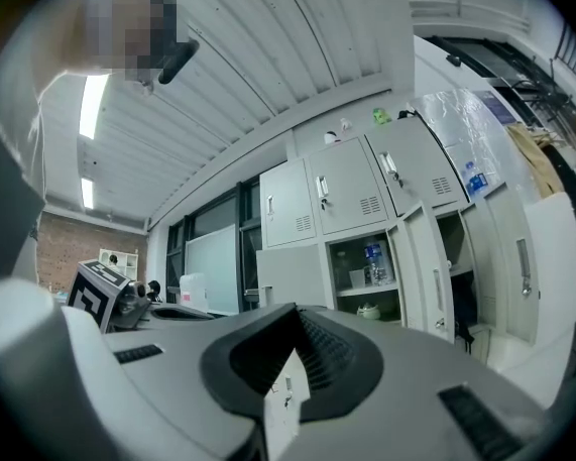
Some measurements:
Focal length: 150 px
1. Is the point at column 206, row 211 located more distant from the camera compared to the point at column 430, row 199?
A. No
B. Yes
B. Yes
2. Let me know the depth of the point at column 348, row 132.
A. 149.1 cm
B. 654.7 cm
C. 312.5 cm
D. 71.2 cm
D. 71.2 cm
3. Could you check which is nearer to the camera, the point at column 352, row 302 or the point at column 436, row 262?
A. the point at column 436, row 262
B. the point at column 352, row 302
A. the point at column 436, row 262
